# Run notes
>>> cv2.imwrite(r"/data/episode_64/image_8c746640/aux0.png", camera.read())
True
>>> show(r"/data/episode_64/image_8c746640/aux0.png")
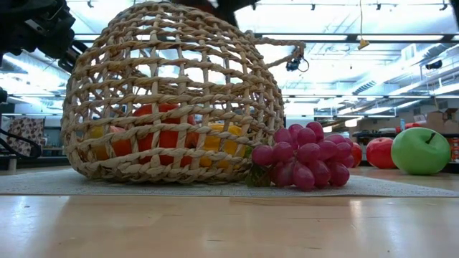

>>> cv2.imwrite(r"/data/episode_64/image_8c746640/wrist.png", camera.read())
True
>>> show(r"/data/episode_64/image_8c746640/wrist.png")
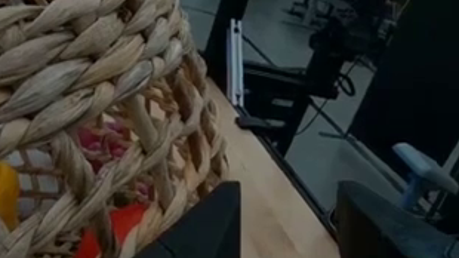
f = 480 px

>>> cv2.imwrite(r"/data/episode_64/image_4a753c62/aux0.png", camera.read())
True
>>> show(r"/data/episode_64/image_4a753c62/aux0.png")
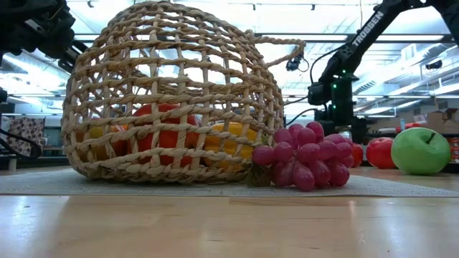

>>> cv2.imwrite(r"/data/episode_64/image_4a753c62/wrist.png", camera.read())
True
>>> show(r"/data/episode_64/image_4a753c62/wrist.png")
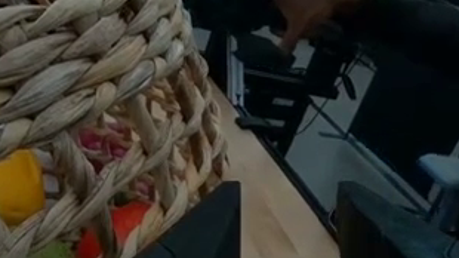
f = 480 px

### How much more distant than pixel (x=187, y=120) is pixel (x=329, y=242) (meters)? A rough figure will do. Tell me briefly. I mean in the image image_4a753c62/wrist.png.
0.36 m farther.

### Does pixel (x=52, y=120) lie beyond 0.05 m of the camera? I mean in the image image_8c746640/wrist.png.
yes

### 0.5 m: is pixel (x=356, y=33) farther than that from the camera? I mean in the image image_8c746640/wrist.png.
yes

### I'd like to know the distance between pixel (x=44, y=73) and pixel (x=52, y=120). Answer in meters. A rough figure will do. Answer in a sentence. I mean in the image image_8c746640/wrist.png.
The distance is about 0.01 m.

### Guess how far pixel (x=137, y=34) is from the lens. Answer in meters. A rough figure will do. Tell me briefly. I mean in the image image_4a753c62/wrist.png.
Close to 0.12 m.

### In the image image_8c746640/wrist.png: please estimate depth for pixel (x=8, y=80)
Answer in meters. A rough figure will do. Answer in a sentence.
It's about 0.09 m away.

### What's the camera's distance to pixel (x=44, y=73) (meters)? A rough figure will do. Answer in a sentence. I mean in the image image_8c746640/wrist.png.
It's about 0.10 m away.

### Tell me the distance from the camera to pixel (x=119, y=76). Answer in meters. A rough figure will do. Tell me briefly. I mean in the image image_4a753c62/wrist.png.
About 0.11 m from the camera.

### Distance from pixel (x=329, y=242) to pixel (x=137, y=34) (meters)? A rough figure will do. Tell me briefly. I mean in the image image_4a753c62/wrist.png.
Approximately 0.43 m.

